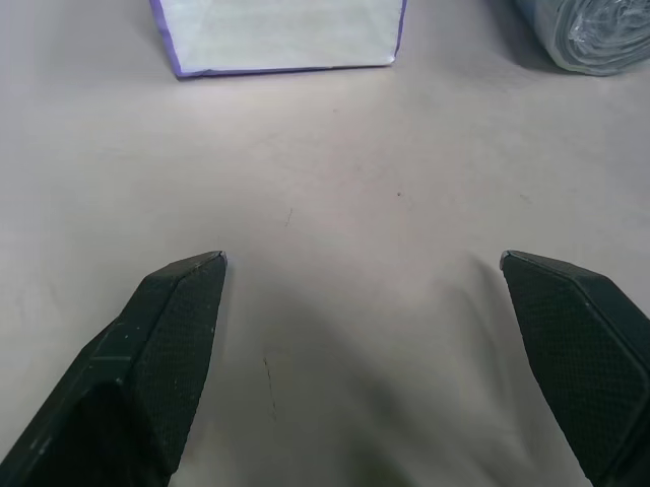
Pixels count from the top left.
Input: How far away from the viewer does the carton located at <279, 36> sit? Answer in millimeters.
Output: 144
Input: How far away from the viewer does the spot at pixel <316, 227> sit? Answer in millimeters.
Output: 116
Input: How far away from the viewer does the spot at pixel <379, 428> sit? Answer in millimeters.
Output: 88
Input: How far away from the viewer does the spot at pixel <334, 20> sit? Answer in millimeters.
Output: 143
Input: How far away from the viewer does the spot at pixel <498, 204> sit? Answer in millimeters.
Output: 124
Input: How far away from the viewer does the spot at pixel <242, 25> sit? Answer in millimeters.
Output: 139
